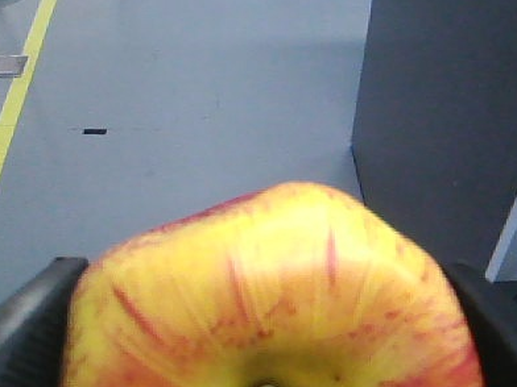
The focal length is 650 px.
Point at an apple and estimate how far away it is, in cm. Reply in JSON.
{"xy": [269, 337], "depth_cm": 8.8}
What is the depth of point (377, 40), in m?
1.459
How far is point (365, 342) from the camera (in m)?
0.089
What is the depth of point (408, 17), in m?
1.222
